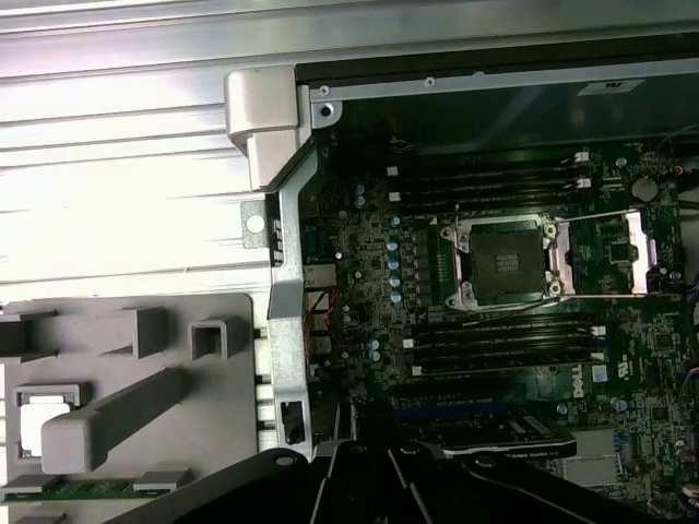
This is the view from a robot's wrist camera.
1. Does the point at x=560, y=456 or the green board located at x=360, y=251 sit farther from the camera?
The green board located at x=360, y=251
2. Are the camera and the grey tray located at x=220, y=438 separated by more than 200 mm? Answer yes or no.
Yes
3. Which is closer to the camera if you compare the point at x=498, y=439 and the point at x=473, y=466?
The point at x=473, y=466
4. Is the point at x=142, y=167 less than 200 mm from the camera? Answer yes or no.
No
